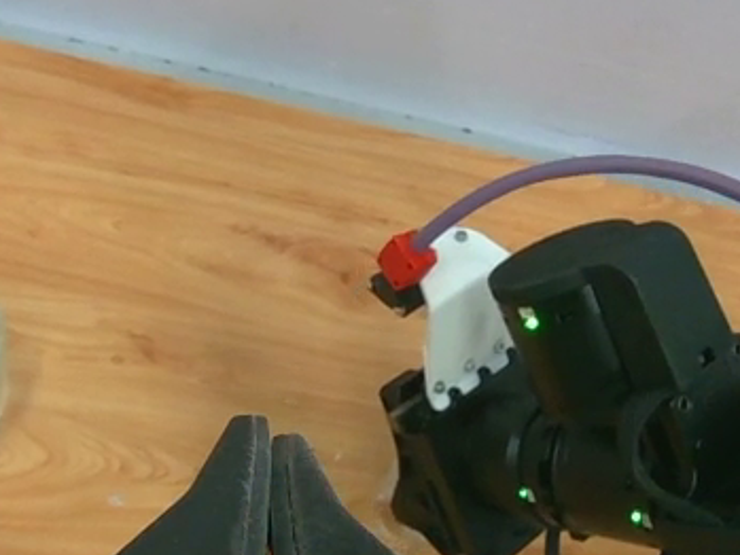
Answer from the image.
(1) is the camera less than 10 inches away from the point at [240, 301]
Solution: no
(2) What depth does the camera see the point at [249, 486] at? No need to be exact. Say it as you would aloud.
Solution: four inches
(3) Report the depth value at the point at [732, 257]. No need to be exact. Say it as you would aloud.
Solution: thirty-two inches
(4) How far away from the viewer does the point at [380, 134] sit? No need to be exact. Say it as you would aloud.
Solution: thirty inches
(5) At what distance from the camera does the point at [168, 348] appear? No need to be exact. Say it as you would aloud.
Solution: twenty-three inches
